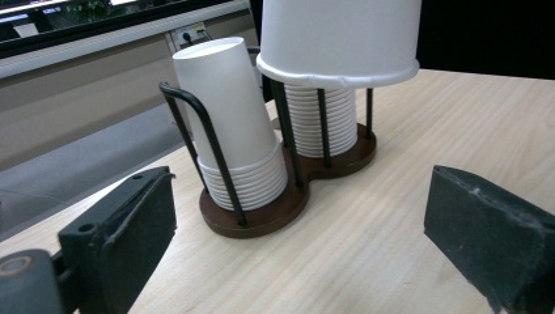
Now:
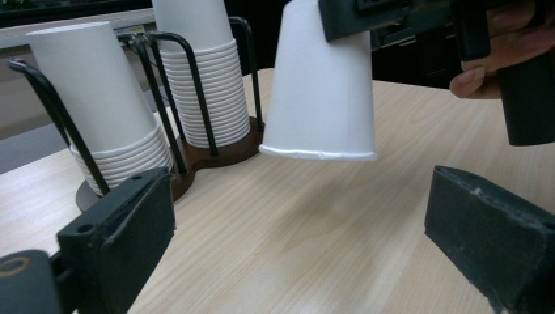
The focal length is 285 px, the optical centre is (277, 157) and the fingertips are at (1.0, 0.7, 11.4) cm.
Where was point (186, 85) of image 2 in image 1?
[305, 97]
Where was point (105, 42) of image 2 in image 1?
[241, 62]
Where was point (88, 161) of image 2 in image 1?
[226, 178]
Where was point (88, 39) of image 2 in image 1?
[228, 61]
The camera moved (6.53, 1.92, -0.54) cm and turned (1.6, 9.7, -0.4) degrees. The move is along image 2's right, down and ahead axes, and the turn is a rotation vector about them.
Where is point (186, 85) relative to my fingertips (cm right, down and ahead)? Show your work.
Match in image 1: (305, 97)
Lens distortion: small
With the camera's turn undone = (305, 97) rotated by (-1.6, -9.7, 0.4) degrees = (257, 105)
Disparity in x = 257 - 186 = 71 px
Pixels from centre = 257 - 277 = -20 px
Depth = (focal length * move right - pixels from centre * move ahead) / disparity = (285 * 6.53 - (-20) * (-0.54)) / 71 = (1861.05 - 10.8) / 71 = 1850.25 / 71 = 26.1 cm
Right of the camera = (x - centre x) * depth / focal length = (186 - 277) * 26.1 / 285 = -8.3 cm
Down from the camera = (y - centre y) * depth / focal length = (85 - 157) * 26.1 / 285 = -6.6 cm
From the fingertips = (right, down, depth) - fingertips = (-8.3, -6.6, 26.1) - (1.0, 0.7, 11.4) = (-9.3, -7.3, 14.7) cm
Is that point where the fingertips would close? no
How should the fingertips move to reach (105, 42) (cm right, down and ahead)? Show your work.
Match in image 1: (241, 62)
Lens distortion: small
With the camera's turn undone = (241, 62) rotated by (-1.6, -9.7, 0.4) degrees = (192, 67)
Disparity in x = 192 - 105 = 87 px
Pixels from centre = 192 - 277 = -85 px
Depth = (focal length * move right - pixels from centre * move ahead) / disparity = (285 * 6.53 - (-85) * (-0.54)) / 87 = (1861.05 - 45.9) / 87 = 1815.15 / 87 = 20.9 cm
Right of the camera ~ -12.8 cm
Down from the camera ~ -8.5 cm
From the fingertips = (right, down, depth) - fingertips = (-12.8, -8.5, 20.9) - (1.0, 0.7, 11.4) = (-13.8, -9.2, 9.5) cm
Is that point where the fingertips would close? no
